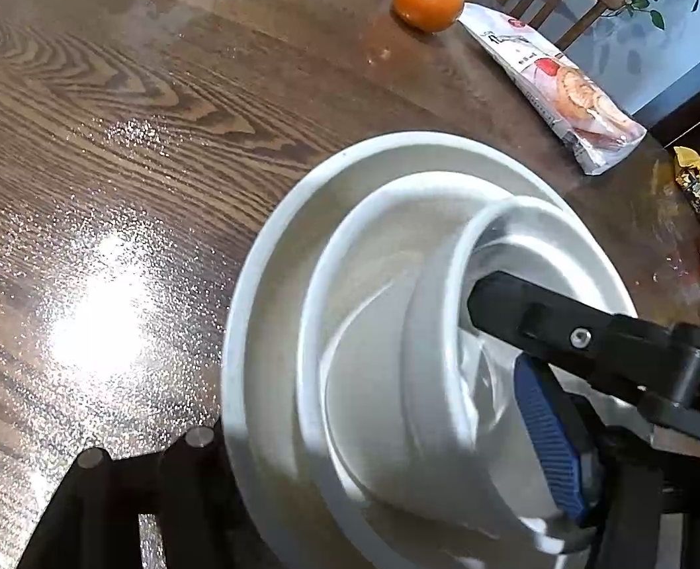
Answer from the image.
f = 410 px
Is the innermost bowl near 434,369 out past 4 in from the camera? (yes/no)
no
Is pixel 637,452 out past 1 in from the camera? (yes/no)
yes
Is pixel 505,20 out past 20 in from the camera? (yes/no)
no
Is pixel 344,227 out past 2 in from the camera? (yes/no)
yes
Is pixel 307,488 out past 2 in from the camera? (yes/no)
yes
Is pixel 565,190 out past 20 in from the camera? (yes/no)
no
